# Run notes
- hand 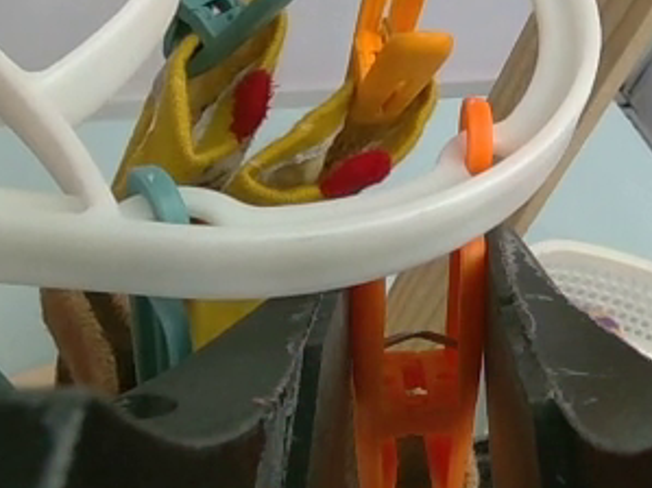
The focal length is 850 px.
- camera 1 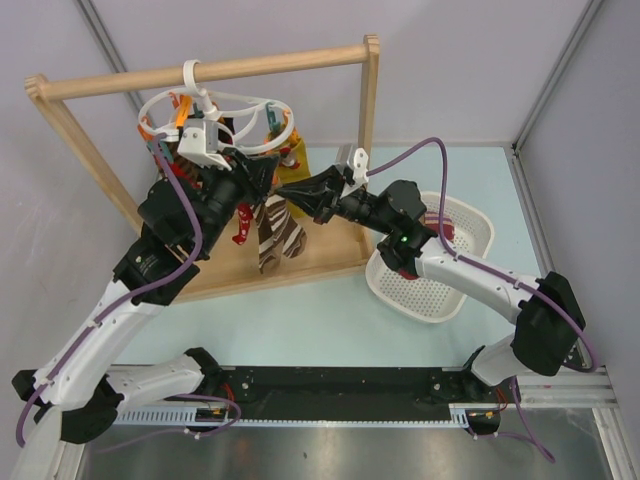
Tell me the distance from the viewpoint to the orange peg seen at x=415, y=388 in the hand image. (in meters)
0.13
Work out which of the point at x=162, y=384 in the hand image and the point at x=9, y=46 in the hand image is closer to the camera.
point at x=162, y=384 in the hand image
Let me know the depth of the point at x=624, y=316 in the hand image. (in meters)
0.74
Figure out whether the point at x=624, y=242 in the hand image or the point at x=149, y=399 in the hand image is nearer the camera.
point at x=149, y=399 in the hand image
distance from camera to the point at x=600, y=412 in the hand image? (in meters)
0.07
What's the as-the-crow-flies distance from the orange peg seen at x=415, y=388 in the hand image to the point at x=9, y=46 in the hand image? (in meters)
0.62
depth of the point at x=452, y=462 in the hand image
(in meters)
0.14
